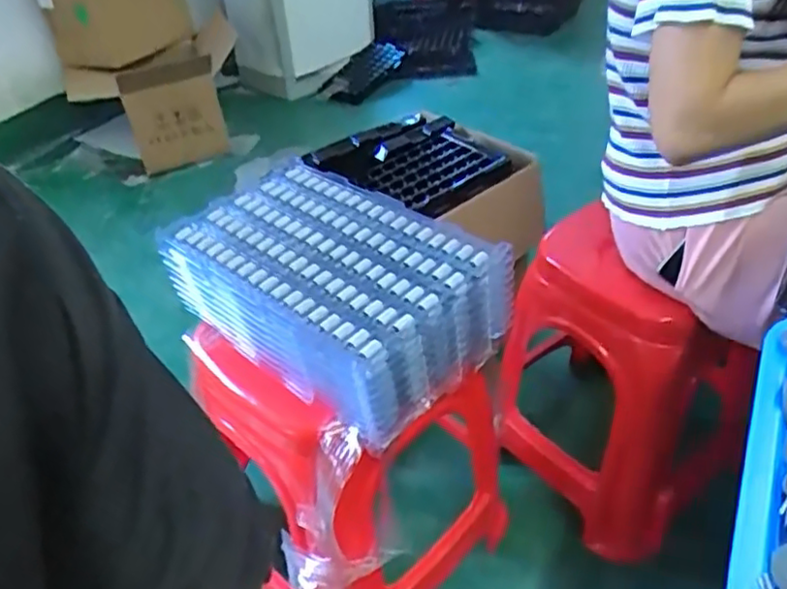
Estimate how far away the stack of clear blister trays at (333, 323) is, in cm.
79.1
